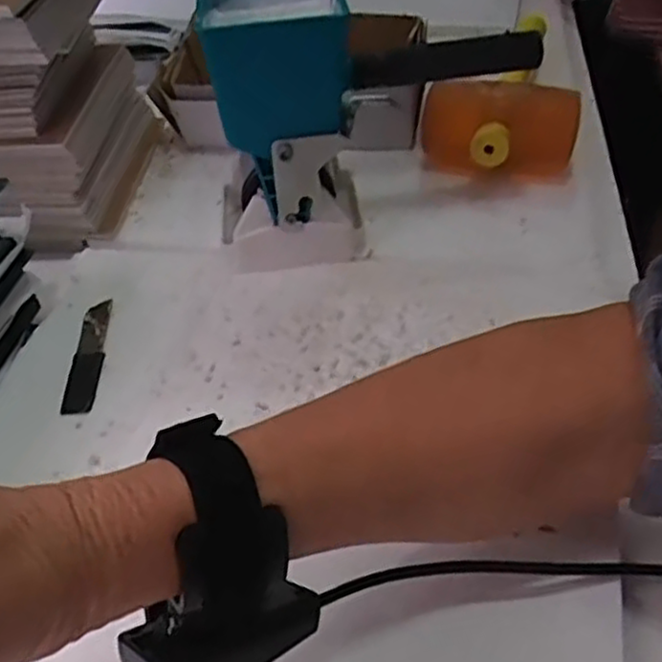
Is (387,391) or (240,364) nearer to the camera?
(387,391)

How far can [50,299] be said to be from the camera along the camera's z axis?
1.857 ft

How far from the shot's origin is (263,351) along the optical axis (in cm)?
48.1

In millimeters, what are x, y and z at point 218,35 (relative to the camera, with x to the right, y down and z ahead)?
(-66, -174, 427)

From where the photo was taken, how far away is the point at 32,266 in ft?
2.015

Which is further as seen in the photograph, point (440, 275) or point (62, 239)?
point (62, 239)

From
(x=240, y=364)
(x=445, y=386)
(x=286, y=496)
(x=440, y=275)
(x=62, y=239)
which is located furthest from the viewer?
(x=62, y=239)

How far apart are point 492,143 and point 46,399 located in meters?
0.384

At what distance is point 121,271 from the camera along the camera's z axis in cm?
55.9

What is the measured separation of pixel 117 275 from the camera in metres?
0.554

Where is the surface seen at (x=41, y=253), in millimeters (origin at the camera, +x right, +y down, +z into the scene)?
(-245, -65, 612)

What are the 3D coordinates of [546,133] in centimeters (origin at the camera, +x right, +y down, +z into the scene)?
(16.9, -15.5, 58.5)

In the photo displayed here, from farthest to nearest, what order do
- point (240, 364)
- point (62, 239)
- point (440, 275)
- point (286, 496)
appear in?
point (62, 239) > point (440, 275) > point (240, 364) > point (286, 496)

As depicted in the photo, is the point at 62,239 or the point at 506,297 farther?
the point at 62,239

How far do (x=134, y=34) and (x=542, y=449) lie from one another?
2.440 ft

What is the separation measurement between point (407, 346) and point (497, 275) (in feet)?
0.314

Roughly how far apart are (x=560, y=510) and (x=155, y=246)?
1.255 ft

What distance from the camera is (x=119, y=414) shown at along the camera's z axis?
0.447 m

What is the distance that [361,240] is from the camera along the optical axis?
55.2 centimetres

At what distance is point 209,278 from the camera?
0.542 m

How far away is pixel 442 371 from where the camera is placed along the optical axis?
279 millimetres

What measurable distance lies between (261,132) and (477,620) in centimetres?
31.6

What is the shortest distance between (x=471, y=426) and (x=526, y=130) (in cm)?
38.7
